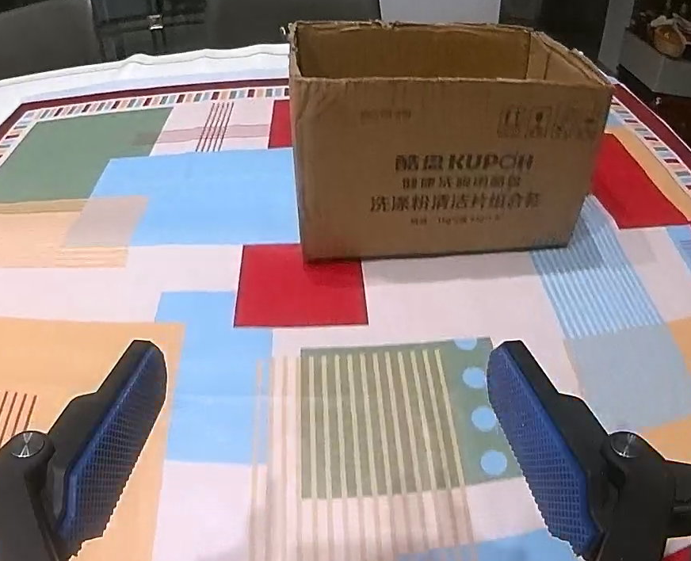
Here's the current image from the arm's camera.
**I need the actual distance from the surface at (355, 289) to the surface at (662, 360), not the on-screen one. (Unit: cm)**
25.0

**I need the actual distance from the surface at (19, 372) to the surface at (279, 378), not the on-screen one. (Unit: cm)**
19.9

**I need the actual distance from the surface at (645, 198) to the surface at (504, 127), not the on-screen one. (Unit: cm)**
26.2

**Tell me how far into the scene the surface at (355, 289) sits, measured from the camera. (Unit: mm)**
369

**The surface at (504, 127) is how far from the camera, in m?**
0.307

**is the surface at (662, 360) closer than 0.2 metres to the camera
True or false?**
False.

